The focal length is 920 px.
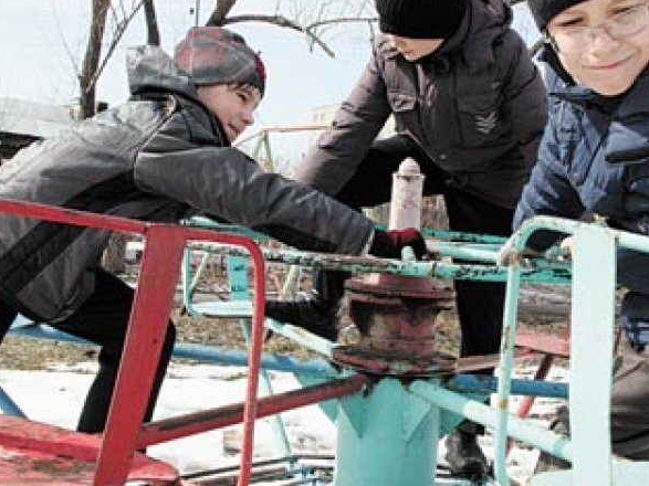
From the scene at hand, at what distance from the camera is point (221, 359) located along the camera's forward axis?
259 centimetres

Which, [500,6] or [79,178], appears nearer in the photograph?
[79,178]

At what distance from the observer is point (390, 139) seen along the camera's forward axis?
139 inches

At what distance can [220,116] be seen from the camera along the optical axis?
2313 millimetres

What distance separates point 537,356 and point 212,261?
8.24 metres

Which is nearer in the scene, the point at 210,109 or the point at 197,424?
the point at 197,424

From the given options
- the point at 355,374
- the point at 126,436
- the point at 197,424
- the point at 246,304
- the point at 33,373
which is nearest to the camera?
the point at 126,436

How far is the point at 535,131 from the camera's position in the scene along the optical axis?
10.00 ft

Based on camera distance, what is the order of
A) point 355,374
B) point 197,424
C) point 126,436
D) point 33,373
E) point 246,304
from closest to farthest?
point 126,436, point 197,424, point 355,374, point 246,304, point 33,373

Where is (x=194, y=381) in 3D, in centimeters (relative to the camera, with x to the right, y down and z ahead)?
(-71, 76, 507)

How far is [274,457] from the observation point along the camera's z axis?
3364 millimetres

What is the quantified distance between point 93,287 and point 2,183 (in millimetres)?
309

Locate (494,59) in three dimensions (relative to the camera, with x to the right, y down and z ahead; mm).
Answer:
(541, -585, 2908)

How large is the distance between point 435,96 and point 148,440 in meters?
1.70

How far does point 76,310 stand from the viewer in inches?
86.1

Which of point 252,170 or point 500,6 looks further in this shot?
point 500,6

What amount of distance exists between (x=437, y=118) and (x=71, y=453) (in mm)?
1754

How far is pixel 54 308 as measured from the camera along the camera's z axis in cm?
211

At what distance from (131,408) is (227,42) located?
3.72 ft

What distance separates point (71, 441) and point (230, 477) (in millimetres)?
1119

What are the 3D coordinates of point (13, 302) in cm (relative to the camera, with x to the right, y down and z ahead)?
(-70, 13, 209)

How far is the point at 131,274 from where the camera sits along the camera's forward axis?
11.0 m

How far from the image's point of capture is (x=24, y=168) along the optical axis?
208 cm
